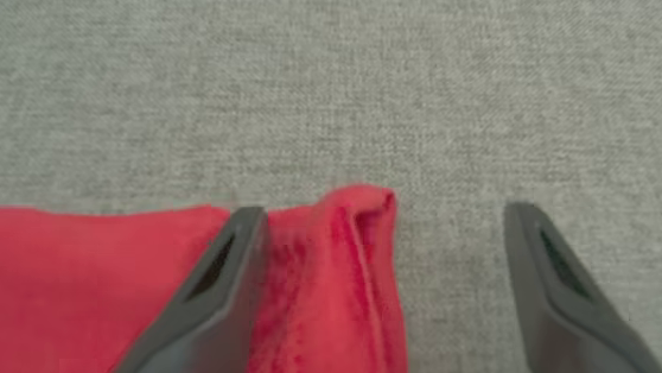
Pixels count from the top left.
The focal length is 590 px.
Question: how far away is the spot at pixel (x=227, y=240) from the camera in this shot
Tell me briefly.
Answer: About 9.7 cm.

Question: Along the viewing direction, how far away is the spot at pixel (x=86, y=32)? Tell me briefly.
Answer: Approximately 13.5 cm.

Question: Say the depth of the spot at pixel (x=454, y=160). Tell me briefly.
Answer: About 11.6 cm.

